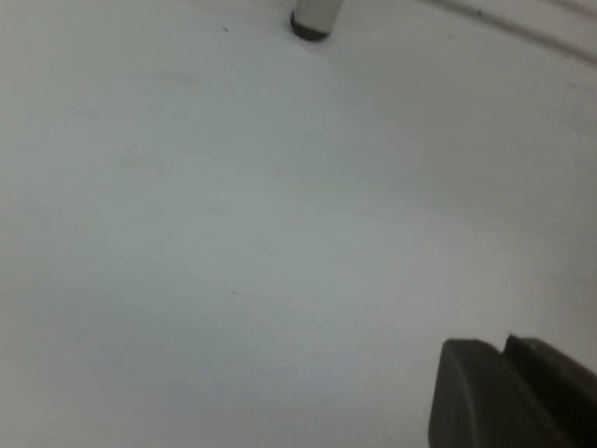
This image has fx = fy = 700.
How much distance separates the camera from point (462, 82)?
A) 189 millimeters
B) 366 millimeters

B

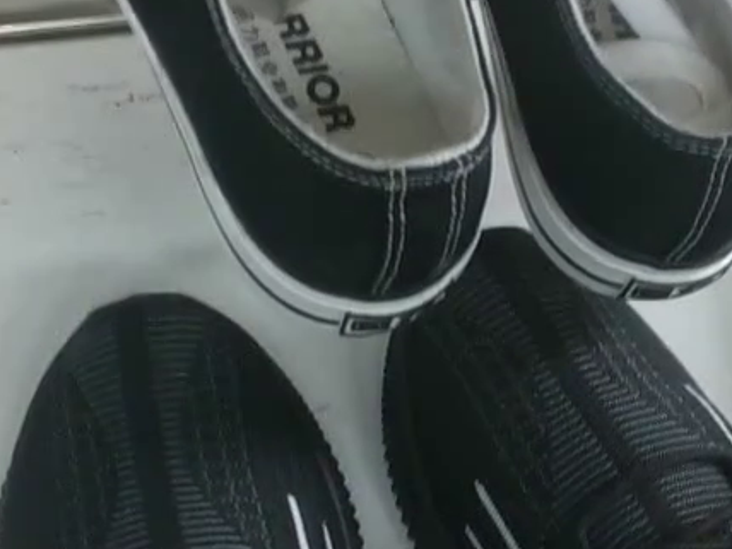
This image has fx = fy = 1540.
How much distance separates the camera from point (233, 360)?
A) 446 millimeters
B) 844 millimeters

A

